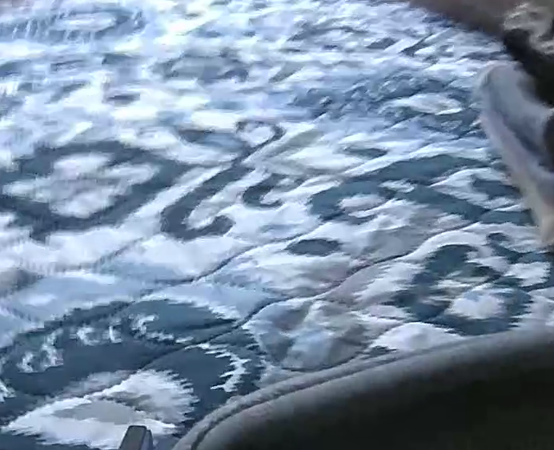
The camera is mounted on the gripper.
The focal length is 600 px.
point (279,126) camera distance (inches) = 18.1
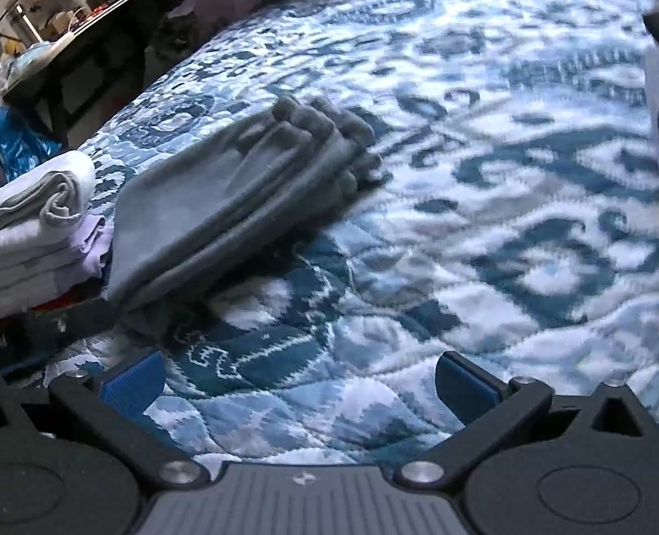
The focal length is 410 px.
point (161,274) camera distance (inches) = 10.7
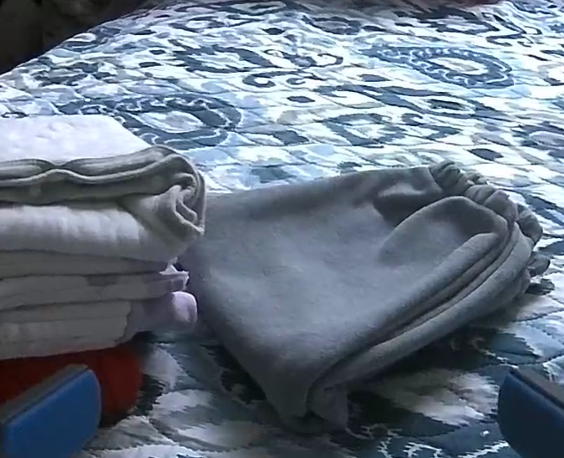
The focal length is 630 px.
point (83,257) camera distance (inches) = 12.2
